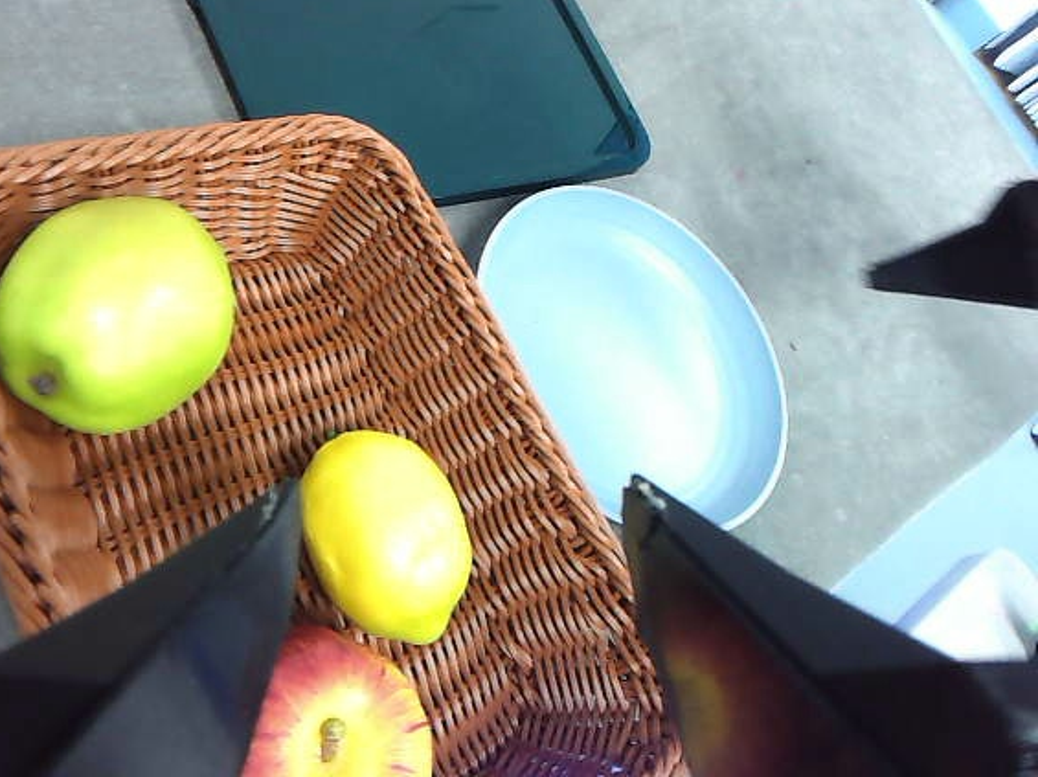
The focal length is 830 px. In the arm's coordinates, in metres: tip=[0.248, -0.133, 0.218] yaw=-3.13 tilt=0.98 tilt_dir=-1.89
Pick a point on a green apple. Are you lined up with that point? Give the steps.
Green apple: pixel (112, 300)
Where the gripper would land if lowered straight down: (200, 697)
Offset right in the image: about -0.060 m
Offset up in the image: about 0.098 m
Image right, in the arm's axes = (cos(yaw), sin(yaw)) = (cos(-3.13), sin(-3.13)) = (-1.000, -0.012)
Image up, in the arm's axes = (-sin(yaw), cos(yaw)) = (0.012, -1.000)
Move = offset right * image right + offset up * image up = -0.060 * (-1.000, -0.012) + 0.098 * (0.012, -1.000) = (0.061, -0.097) m
Goal = tip + move = (0.248, -0.133) + (0.061, -0.097) = (0.309, -0.230) m
Length of the move = sqrt(0.061^2 + (-0.097)^2) = 0.115 m
Lined up (within 0.02 m)? 0.115 >= 0.02, so no
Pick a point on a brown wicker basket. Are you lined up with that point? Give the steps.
Brown wicker basket: pixel (366, 326)
Where the gripper would land if lowered straight down: (200, 697)
Offset right in the image: about 0.043 m
Offset up in the image: about 0.154 m
Image right, in the arm's axes = (cos(yaw), sin(yaw)) = (cos(-3.13), sin(-3.13)) = (-1.000, -0.012)
Image up, in the arm's axes = (-sin(yaw), cos(yaw)) = (0.012, -1.000)
Move = offset right * image right + offset up * image up = 0.043 * (-1.000, -0.012) + 0.154 * (0.012, -1.000) = (-0.041, -0.155) m
Goal = tip + move = (0.248, -0.133) + (-0.041, -0.155) = (0.207, -0.288) m
Length of the move = sqrt((-0.041)^2 + (-0.155)^2) = 0.160 m
Lined up (within 0.02 m)? 0.160 >= 0.02, so no
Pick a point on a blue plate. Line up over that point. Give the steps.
Blue plate: pixel (643, 349)
Where the gripper would land if lowered straight down: (200, 697)
Offset right in the image: about 0.215 m
Offset up in the image: about 0.196 m
Image right, in the arm's axes = (cos(yaw), sin(yaw)) = (cos(-3.13), sin(-3.13)) = (-1.000, -0.012)
Image up, in the arm's axes = (-sin(yaw), cos(yaw)) = (0.012, -1.000)
Move = offset right * image right + offset up * image up = 0.215 * (-1.000, -0.012) + 0.196 * (0.012, -1.000) = (-0.213, -0.199) m
Goal = tip + move = (0.248, -0.133) + (-0.213, -0.199) = (0.035, -0.332) m
Length of the move = sqrt((-0.213)^2 + (-0.199)^2) = 0.291 m
Already lined up (within 0.02 m)? 0.291 >= 0.02, so no
